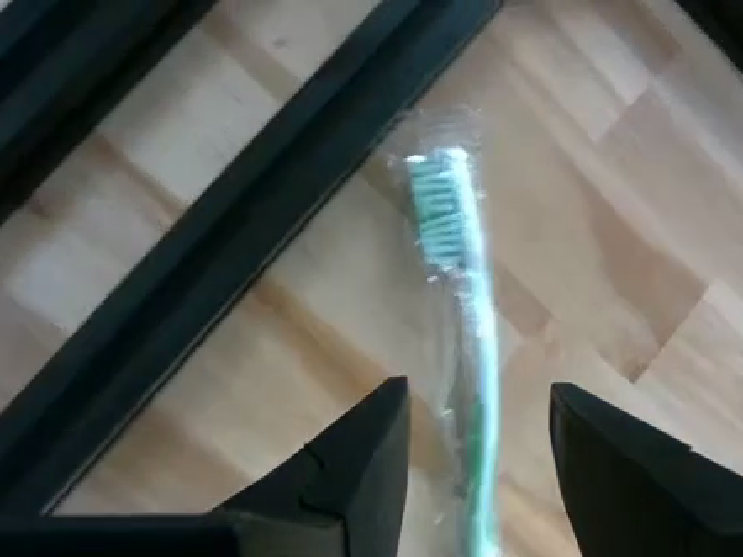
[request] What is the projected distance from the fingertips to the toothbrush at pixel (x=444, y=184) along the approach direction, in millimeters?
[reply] 48
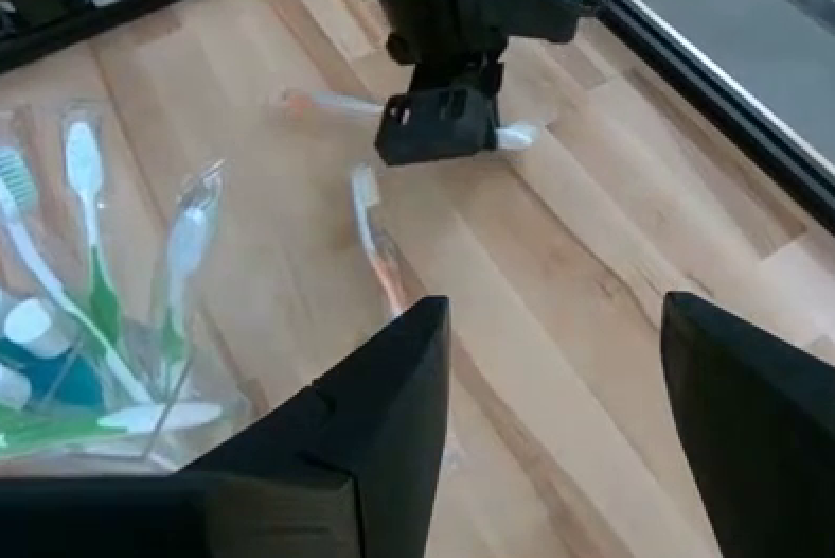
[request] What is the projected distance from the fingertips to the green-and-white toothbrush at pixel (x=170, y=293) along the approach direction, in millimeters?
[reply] 151
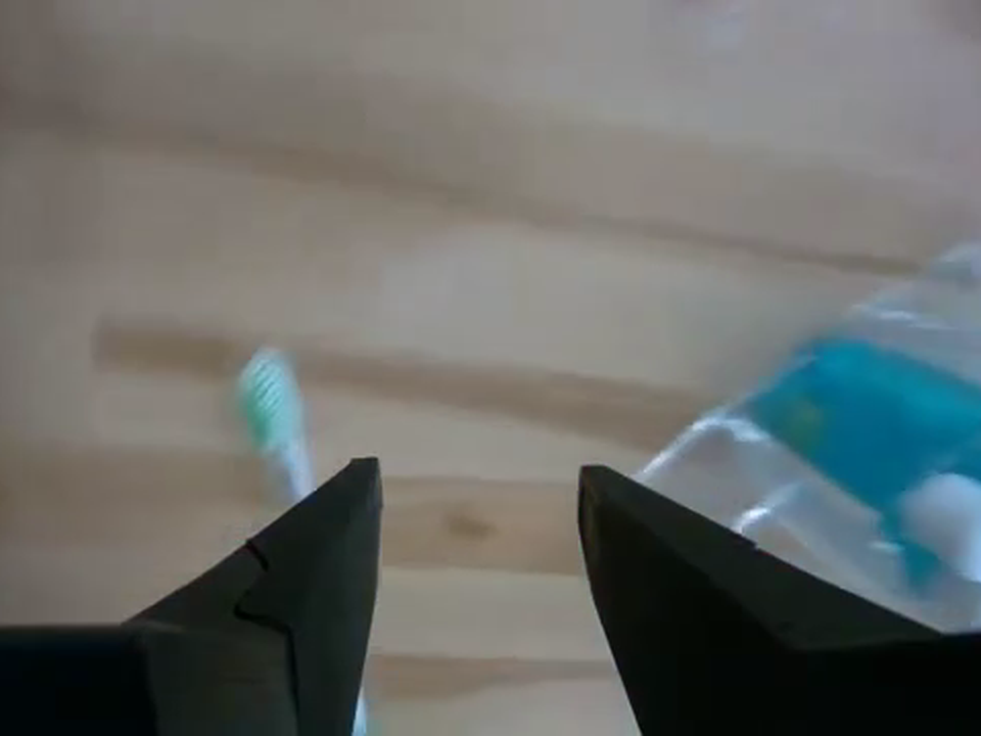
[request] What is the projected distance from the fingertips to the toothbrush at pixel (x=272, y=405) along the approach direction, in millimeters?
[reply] 114
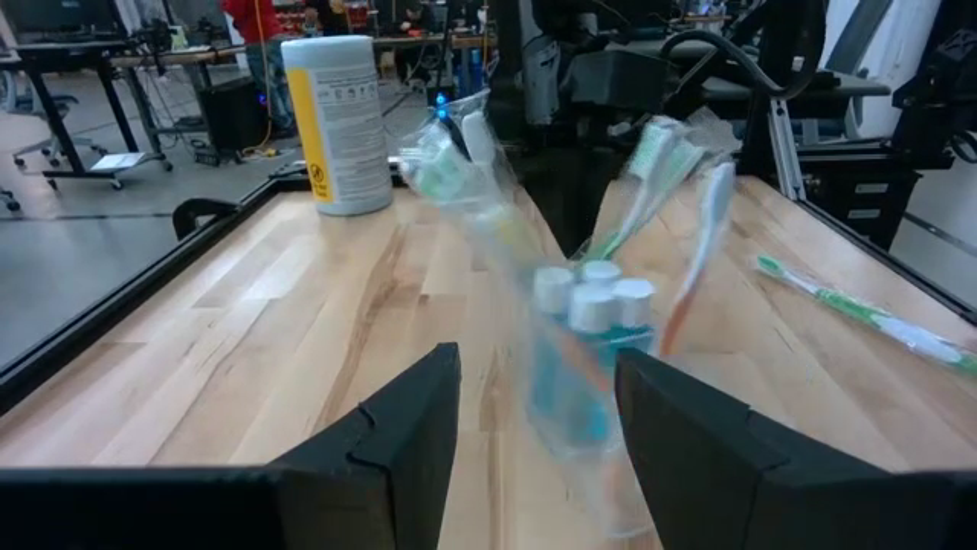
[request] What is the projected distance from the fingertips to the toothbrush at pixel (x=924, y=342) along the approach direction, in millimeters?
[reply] 207
